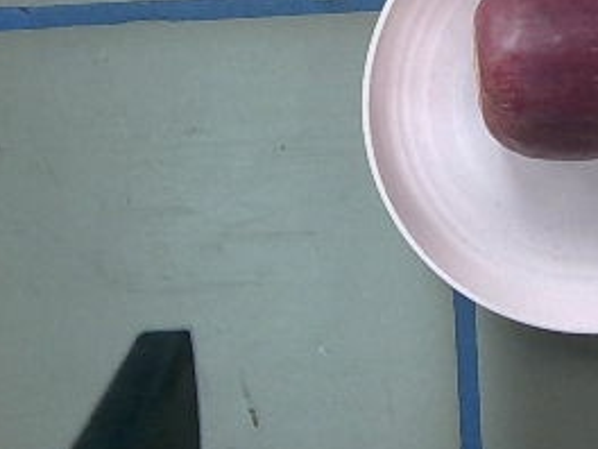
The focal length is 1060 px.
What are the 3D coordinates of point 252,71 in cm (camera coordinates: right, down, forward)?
(-2.1, -6.8, 47.2)

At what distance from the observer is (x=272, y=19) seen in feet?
1.520

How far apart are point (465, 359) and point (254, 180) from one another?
12.8 centimetres

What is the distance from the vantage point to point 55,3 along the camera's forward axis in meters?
0.475

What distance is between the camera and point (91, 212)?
50.2 cm

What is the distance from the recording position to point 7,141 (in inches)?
19.59

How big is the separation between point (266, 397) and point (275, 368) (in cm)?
1.6

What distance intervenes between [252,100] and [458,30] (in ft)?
0.322

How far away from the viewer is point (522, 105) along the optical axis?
379mm

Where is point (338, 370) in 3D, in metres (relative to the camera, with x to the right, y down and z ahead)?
(0.019, 0.068, 0.509)

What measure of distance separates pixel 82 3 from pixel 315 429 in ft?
0.735

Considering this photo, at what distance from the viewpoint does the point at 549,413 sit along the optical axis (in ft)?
1.639

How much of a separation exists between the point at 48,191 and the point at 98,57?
0.219 feet

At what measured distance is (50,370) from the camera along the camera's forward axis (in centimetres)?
52.9

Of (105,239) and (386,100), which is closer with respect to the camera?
(386,100)

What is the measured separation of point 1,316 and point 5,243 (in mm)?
36

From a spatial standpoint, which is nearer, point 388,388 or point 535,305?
point 535,305

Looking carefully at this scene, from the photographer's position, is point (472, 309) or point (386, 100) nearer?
point (386, 100)

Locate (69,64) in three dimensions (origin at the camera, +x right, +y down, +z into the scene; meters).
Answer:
(-0.102, -0.071, 0.483)

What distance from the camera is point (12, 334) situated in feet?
1.724

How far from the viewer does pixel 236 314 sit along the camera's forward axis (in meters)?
0.507
